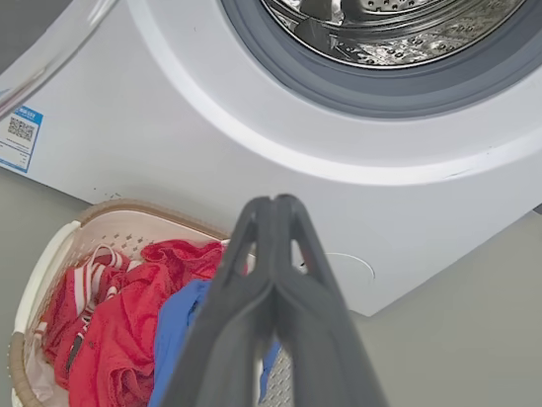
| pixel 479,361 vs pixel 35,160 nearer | pixel 35,160 |
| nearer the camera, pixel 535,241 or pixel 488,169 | pixel 488,169 |
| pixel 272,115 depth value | 20.5 inches |
